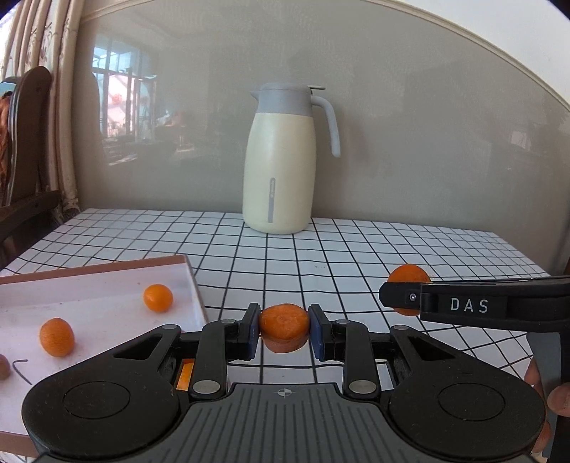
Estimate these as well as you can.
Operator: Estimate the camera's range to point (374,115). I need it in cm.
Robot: approximately 52.1 cm
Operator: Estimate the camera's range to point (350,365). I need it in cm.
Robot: approximately 7.1 cm
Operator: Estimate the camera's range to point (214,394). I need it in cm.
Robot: approximately 5.8 cm
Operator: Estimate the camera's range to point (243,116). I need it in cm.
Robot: approximately 51.8 cm
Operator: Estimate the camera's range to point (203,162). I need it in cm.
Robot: approximately 55.6 cm
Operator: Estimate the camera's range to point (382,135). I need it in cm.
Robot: approximately 54.0 cm
